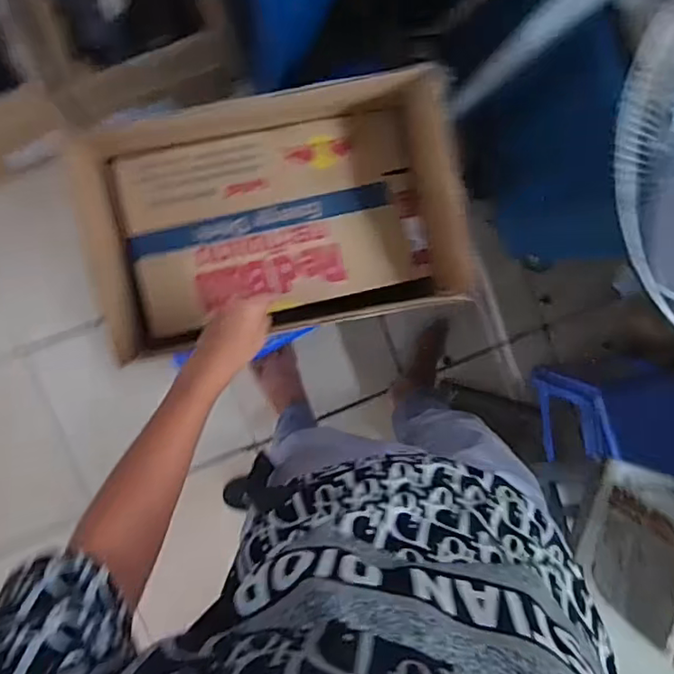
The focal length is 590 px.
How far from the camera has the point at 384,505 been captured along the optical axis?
1.378 feet

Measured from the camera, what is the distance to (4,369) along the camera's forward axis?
60.16 inches

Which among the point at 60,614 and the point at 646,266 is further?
the point at 646,266

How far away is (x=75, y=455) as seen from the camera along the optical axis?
1.370 meters

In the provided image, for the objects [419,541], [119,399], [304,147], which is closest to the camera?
[419,541]

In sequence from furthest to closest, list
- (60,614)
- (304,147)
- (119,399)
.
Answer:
1. (119,399)
2. (304,147)
3. (60,614)

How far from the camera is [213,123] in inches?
31.29

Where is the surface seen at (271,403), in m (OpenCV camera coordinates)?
(-0.149, 0.151, 1.337)

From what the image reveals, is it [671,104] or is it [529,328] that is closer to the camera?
[671,104]

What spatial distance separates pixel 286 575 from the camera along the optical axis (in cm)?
32.1

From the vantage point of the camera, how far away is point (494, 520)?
0.450m

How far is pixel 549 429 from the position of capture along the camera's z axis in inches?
56.77

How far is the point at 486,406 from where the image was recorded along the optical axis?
1.452 meters

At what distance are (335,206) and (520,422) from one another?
2.758 feet

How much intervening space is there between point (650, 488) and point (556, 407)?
742 millimetres

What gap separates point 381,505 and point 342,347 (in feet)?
3.326

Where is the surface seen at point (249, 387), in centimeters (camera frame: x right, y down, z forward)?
(-19.7, 11.3, 132.6)

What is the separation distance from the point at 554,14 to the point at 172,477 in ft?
2.189

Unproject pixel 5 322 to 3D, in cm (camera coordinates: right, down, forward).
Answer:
(-85.6, -3.9, 151.5)

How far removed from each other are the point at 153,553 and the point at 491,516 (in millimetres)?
285

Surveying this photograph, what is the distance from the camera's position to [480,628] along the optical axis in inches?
11.64

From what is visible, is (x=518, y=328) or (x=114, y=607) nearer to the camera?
(x=114, y=607)

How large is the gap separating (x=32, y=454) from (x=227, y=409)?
462mm
